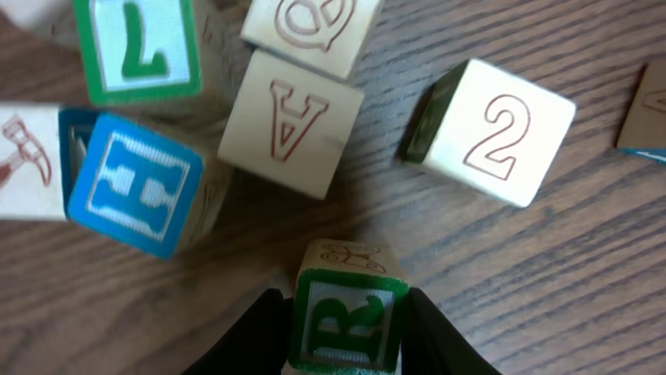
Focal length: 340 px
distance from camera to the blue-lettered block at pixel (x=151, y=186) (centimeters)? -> 9
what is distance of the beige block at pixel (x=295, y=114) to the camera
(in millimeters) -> 85
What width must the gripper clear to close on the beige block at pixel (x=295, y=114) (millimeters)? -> 29
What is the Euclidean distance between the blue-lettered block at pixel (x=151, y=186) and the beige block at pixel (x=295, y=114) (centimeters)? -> 4
